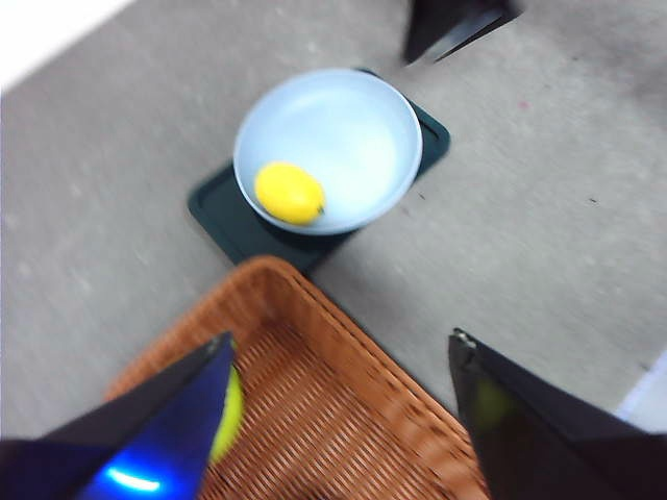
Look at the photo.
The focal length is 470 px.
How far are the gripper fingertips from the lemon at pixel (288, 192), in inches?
13.5 in
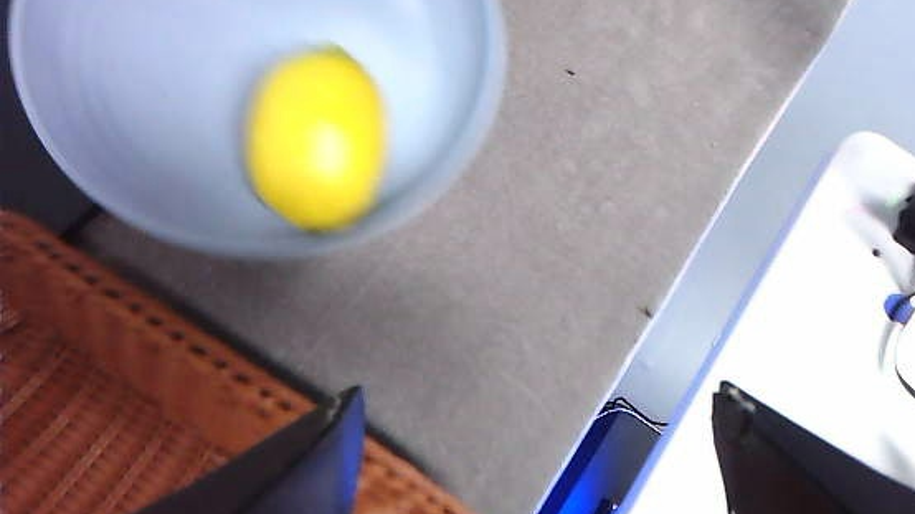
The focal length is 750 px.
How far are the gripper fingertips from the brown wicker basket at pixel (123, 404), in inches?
11.9 in
